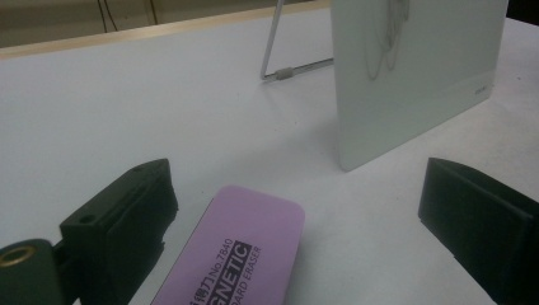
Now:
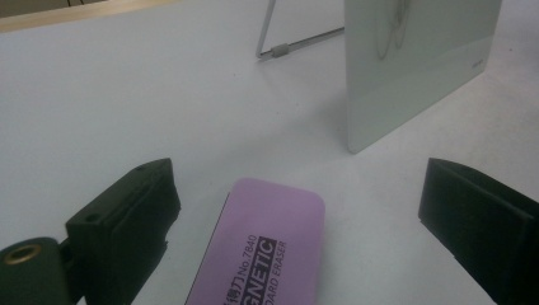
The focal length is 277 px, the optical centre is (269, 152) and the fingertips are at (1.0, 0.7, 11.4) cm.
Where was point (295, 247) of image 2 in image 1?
[269, 253]
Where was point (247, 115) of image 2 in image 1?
[245, 131]
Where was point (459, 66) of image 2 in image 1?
[461, 91]
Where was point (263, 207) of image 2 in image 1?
[243, 213]
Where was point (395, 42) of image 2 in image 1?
[387, 64]
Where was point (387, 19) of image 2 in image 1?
[377, 42]
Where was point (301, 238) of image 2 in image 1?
[276, 244]
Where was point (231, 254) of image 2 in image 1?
[206, 256]
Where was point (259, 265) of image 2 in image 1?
[231, 268]
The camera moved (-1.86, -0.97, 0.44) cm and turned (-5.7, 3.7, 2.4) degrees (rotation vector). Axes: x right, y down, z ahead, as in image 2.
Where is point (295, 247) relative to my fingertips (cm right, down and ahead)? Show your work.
In image 1: (269, 253)
Lens distortion: small
Without the rotation = (269, 253) rotated by (5.7, -3.7, -2.4) degrees = (255, 223)
Disparity in x = 255 - 295 = -40 px
Pixels from centre = 255 - 269 = -14 px
Depth = (focal length * move right - pixels from centre * move ahead) / disparity = (277 * (-1.86) - (-14) * 0.44) / (-40) = (-515.22 - (-6.16)) / (-40) = -509.06 / (-40) = 12.7 cm
Right of the camera = (x - centre x) * depth / focal length = (295 - 269) * 12.7 / 277 = 1.2 cm
Down from the camera = (y - centre y) * depth / focal length = (247 - 152) * 12.7 / 277 = 4.4 cm
From the fingertips = (right, down, depth) - fingertips = (1.2, 4.4, 12.7) - (1.0, 0.7, 11.4) = (0.2, 3.7, 1.3) cm
Between the fingers? no
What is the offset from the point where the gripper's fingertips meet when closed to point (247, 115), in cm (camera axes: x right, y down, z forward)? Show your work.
In image 1: (245, 131)
Lens distortion: small
Without the rotation = (245, 131) rotated by (5.7, -3.7, -2.4) degrees = (225, 104)
Disparity in x = 225 - 247 = -22 px
Pixels from centre = 225 - 269 = -44 px
Depth = (focal length * move right - pixels from centre * move ahead) / disparity = (277 * (-1.86) - (-44) * 0.44) / (-22) = (-515.22 - (-19.36)) / (-22) = -495.86 / (-22) = 22.5 cm
Right of the camera = (x - centre x) * depth / focal length = (247 - 269) * 22.5 / 277 = -1.8 cm
Down from the camera = (y - centre y) * depth / focal length = (115 - 152) * 22.5 / 277 = -3.0 cm
From the fingertips = (right, down, depth) - fingertips = (-1.8, -3.0, 22.5) - (1.0, 0.7, 11.4) = (-2.8, -3.7, 11.1) cm
Between the fingers? no
